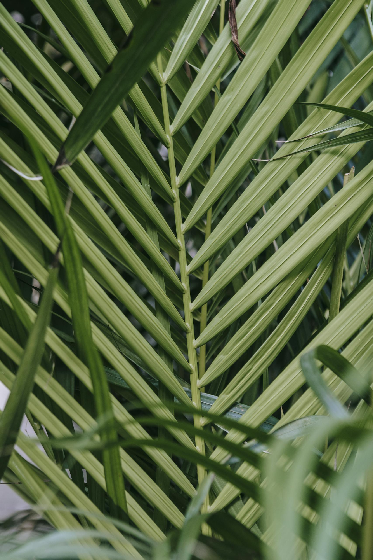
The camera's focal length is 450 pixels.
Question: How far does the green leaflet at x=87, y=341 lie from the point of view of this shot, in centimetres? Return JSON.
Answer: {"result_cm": 35.3}

